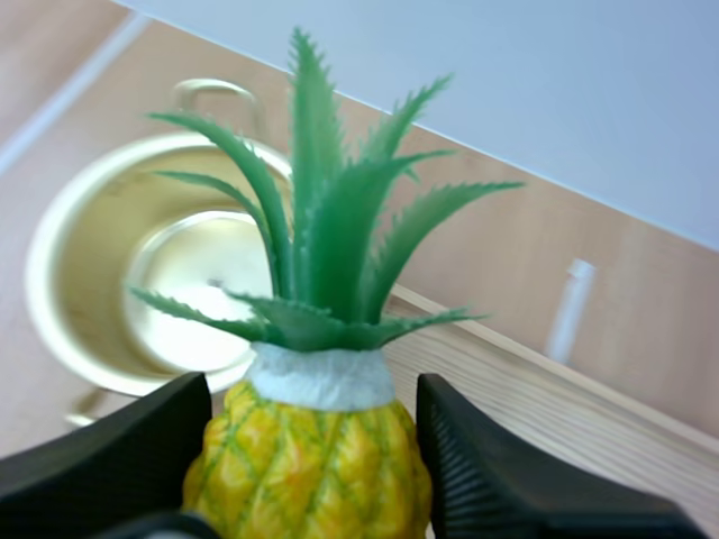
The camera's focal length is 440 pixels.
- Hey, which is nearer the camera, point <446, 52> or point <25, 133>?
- Point <446, 52>
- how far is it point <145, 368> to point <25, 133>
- 9.8 inches
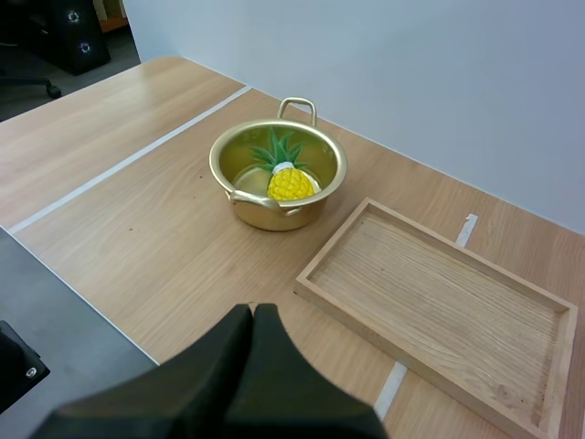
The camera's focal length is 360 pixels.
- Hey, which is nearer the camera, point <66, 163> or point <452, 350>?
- Point <452, 350>
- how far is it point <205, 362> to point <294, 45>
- 22.6 inches
